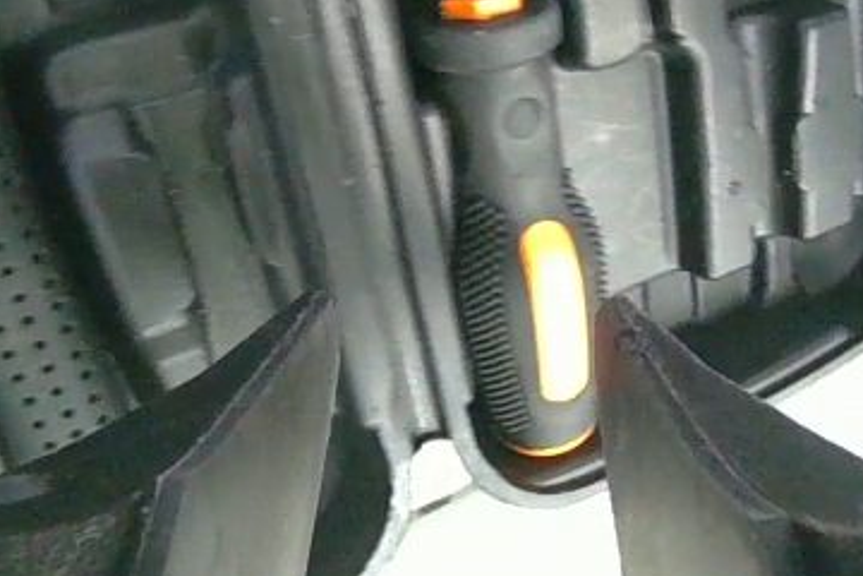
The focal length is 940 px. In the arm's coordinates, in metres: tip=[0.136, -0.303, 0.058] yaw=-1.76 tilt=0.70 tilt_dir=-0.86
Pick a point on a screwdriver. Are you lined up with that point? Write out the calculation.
Screwdriver: pixel (523, 234)
Where the gripper would land if it went straight down: (412, 271)
Gap right in the image ≈ 0.019 m
Gap up in the image ≈ 0.006 m
Image right, in the arm's axes = (cos(yaw), sin(yaw)) = (cos(-1.76), sin(-1.76)) = (-0.188, -0.982)
Image up, in the arm's axes = (-sin(yaw), cos(yaw)) = (0.982, -0.188)
Move = gap right × image right + gap up × image up = 0.019 × (-0.188, -0.982) + 0.006 × (0.982, -0.188) = (0.002, -0.020) m
Goal = tip + move = (0.136, -0.303) + (0.002, -0.020) = (0.138, -0.323) m
Length of the move = √(0.002² + (-0.020)²) = 0.02010 m
Lined up (within 0.02 m)? 0.02010 ≥ 0.02, so no
